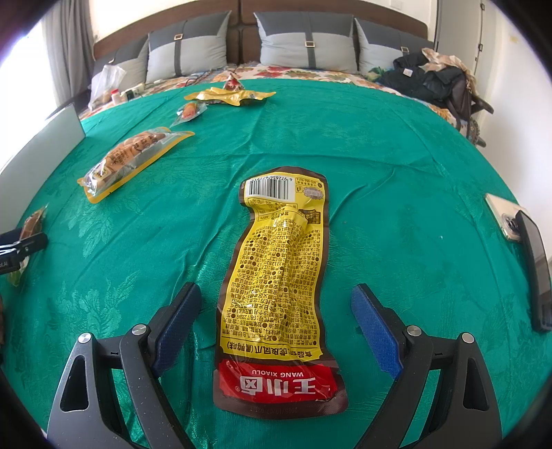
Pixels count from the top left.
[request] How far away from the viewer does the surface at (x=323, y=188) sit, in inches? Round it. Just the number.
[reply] 6
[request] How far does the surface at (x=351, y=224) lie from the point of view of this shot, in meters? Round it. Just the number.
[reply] 0.15
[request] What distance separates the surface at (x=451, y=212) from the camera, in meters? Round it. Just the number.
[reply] 0.15
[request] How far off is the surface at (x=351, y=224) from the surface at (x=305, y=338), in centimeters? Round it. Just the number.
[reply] 9
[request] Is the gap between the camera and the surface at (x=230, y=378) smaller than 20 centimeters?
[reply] Yes
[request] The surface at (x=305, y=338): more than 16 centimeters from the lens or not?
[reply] No
